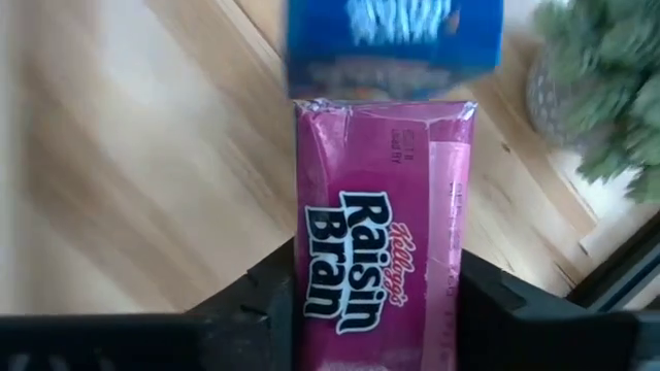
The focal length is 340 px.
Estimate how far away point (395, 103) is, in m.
0.07
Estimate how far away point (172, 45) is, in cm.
21.3
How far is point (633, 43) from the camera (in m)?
0.14
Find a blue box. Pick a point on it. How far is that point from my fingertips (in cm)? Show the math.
Where the fingertips would meet: at (368, 243), depth ≈ 10.9 cm
Blue box: at (376, 49), depth ≈ 10.7 cm
Ahead = object depth − fingertip depth = 10.7 − 10.9 = -0.2 cm
Right of the fingertips ≈ 0.2 cm
Down from the fingertips ≈ -6.2 cm
Distance = √(ahead² + right² + down²) = √((-0.2)² + 0.2² + (-6.2)²) = 6.2 cm
